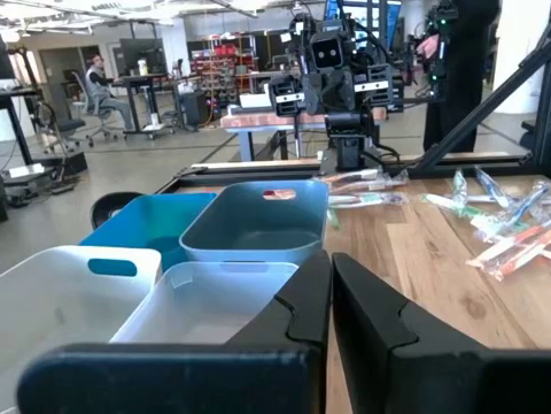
Question: Check whether point (124, 61) lies at a greater depth than point (527, 269).
Answer: Yes.

Question: Can you see whether point (212, 50) or point (354, 48) is farther from the camera?
Answer: Point (212, 50).

Question: Please identify which of point (178, 46) and point (542, 47) is nearest the camera.
Answer: Point (542, 47).

Question: Point (231, 380): more than 7 cm from the lens or not?
Answer: No.

